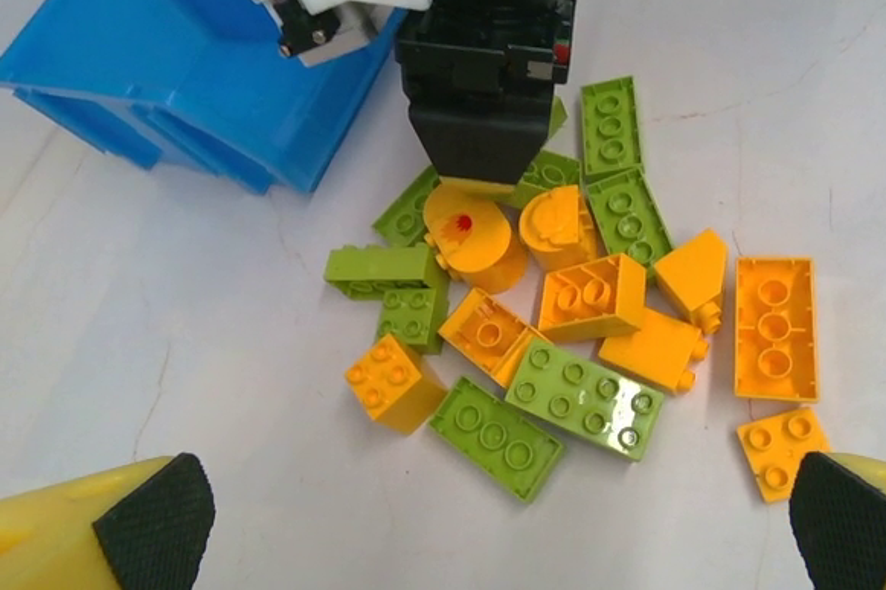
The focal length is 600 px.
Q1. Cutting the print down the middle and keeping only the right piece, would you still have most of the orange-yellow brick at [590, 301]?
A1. yes

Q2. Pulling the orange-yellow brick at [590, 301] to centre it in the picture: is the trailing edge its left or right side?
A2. right

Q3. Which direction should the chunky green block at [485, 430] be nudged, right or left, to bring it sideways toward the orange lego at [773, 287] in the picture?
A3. right

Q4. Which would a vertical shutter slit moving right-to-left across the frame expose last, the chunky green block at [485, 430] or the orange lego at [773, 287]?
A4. the chunky green block

